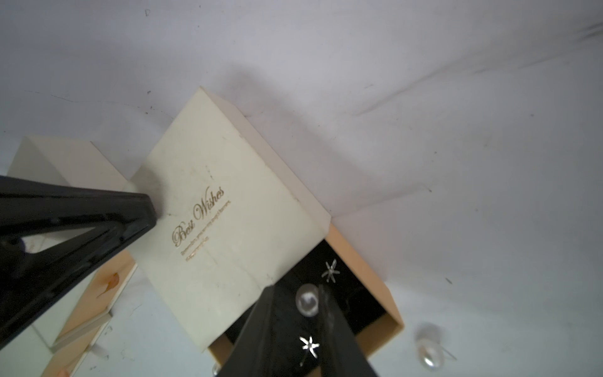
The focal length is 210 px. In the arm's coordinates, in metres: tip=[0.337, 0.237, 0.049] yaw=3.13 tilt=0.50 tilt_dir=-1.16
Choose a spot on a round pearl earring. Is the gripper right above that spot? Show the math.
Round pearl earring: pixel (307, 300)
Spot straight below the gripper: (302, 288)
Error right in the image: about 0.003 m
Error up in the image: about -0.004 m
Image right, in the arm's axes = (cos(yaw), sin(yaw)) = (cos(3.13), sin(3.13)) = (-1.000, 0.012)
Image up, in the arm's axes = (-sin(yaw), cos(yaw)) = (-0.012, -1.000)
Move = error right * image right + error up * image up = 0.003 * (-1.000, 0.012) + (-0.004) * (-0.012, -1.000) = (-0.003, 0.004) m
New position = tip + move = (0.337, 0.237) + (-0.003, 0.004) = (0.334, 0.241) m
Length of the move = sqrt((-0.003)^2 + 0.004^2) = 0.005 m
Lined up (within 0.02 m)? 0.005 < 0.02, so yes
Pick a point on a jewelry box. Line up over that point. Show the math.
Jewelry box: pixel (228, 202)
Spot straight below the gripper: (302, 288)
Error right in the image: about -0.034 m
Error up in the image: about 0.042 m
Image right, in the arm's axes = (cos(yaw), sin(yaw)) = (cos(3.13), sin(3.13)) = (-1.000, 0.012)
Image up, in the arm's axes = (-sin(yaw), cos(yaw)) = (-0.012, -1.000)
Move = error right * image right + error up * image up = -0.034 * (-1.000, 0.012) + 0.042 * (-0.012, -1.000) = (0.033, -0.042) m
New position = tip + move = (0.337, 0.237) + (0.033, -0.042) = (0.370, 0.195) m
Length of the move = sqrt(0.033^2 + (-0.042)^2) = 0.053 m
Lined up to begin with (within 0.02 m)? 0.053 >= 0.02, so no
